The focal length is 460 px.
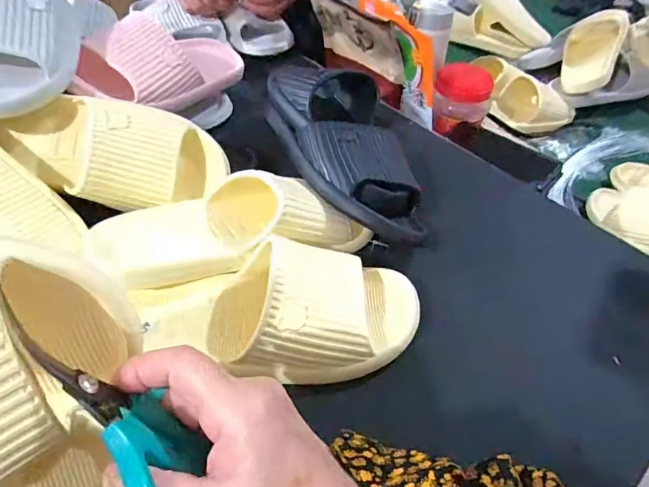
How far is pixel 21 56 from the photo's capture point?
40.7 cm

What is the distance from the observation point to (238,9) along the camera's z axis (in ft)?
2.393

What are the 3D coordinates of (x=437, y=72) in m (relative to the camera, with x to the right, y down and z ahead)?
(0.174, -0.263, 0.704)

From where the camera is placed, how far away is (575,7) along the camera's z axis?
137.5 centimetres

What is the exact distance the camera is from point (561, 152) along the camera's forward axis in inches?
32.43

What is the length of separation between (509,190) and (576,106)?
0.503 m

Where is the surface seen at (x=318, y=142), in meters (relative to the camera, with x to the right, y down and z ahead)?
(-0.006, -0.099, 0.450)

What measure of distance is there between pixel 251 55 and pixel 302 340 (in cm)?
56.5

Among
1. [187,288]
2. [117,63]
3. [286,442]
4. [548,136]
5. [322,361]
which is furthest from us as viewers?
[548,136]

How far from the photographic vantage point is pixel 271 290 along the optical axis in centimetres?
33.4

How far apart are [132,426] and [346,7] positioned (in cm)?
63.3

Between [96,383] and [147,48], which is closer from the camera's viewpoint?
[96,383]

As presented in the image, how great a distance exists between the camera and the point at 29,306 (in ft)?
0.636

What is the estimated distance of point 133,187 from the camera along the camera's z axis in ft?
1.383

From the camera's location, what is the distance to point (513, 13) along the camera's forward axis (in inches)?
44.71

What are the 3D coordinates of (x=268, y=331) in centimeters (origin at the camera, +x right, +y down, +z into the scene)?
(-3.9, 6.2, 32.5)

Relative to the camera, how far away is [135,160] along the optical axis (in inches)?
16.49

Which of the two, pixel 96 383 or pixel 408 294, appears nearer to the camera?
pixel 96 383

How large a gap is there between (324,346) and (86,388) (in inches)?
6.91

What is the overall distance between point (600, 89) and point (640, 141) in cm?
13.9

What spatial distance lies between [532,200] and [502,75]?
1.559 ft

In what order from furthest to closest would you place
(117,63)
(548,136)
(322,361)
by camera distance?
(548,136) → (117,63) → (322,361)

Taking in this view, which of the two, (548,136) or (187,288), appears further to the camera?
(548,136)
